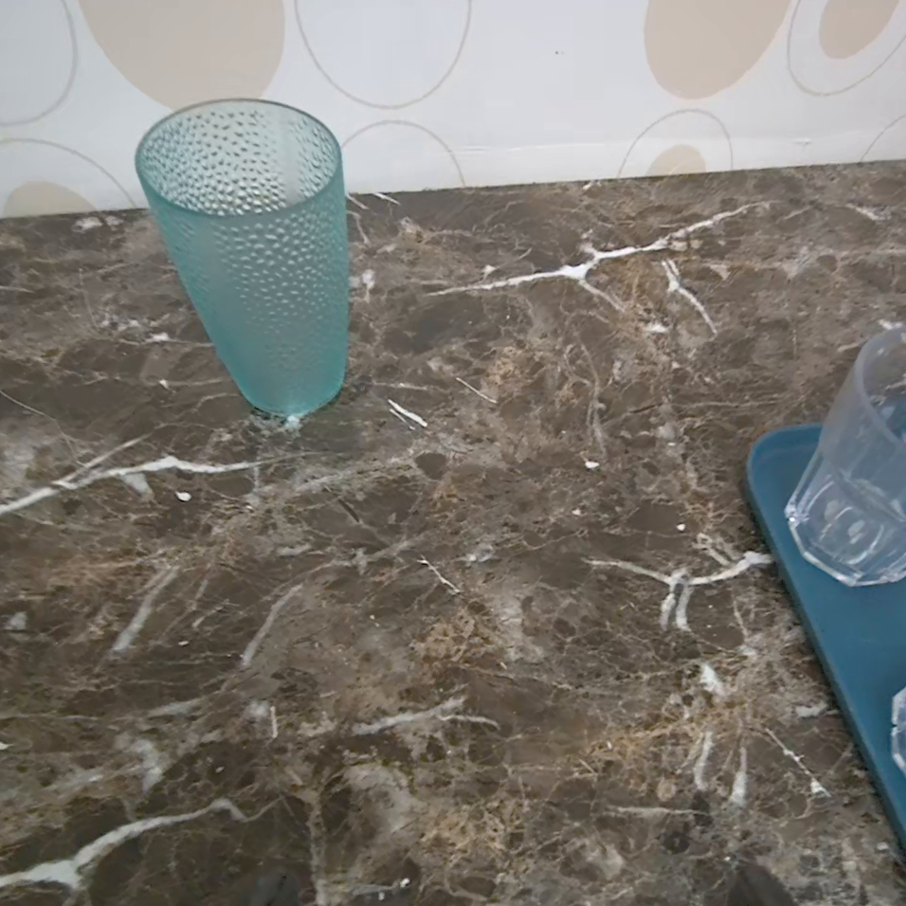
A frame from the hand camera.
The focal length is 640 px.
Turning the picture 90 degrees anticlockwise into portrait, which half would hold the blue tray located at x=877, y=631, the bottom or top?
A: bottom B: top
B

Does the frosted tumbler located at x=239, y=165 appear somewhere other than left of the photo's centre?
A: no B: yes
A

